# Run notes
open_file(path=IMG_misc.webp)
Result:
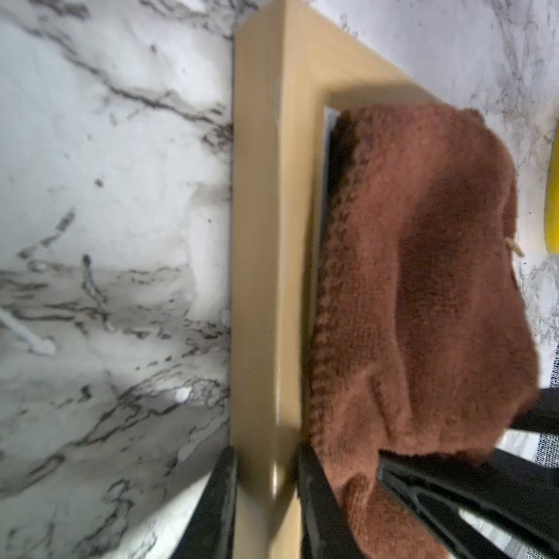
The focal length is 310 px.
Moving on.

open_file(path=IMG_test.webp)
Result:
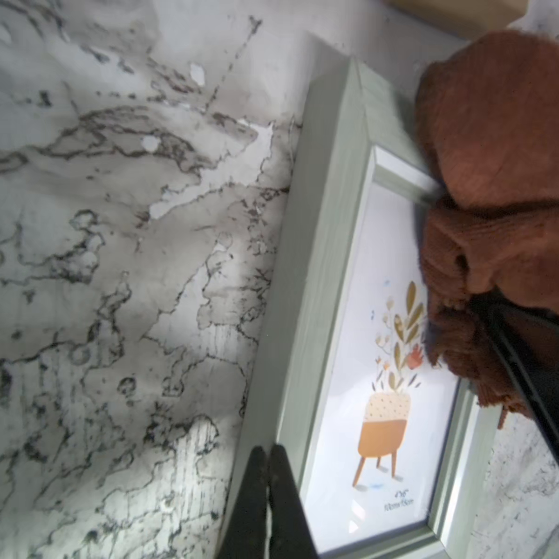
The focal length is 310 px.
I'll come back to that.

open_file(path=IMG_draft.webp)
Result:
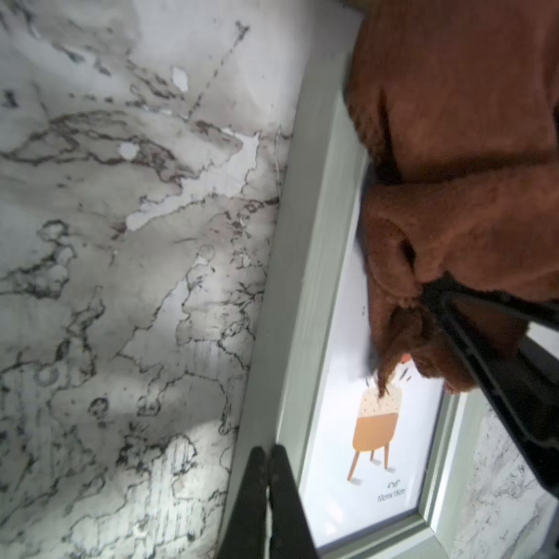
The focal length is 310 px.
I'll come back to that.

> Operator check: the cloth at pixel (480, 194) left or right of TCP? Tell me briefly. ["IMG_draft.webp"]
The cloth at pixel (480, 194)? right.
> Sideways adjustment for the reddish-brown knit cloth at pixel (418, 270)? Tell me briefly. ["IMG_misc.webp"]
About 4.8 centimetres right.
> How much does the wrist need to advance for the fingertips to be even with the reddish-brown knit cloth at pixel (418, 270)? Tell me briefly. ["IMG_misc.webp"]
I'd say 2.3 centimetres.
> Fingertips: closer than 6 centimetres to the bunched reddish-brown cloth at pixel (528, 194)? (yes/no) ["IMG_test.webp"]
no
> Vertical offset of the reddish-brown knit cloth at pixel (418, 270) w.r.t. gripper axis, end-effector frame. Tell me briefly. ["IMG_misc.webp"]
Offset is 4.9 centimetres up.
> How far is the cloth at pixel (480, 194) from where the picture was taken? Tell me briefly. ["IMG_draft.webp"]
It's about 7.5 centimetres away.
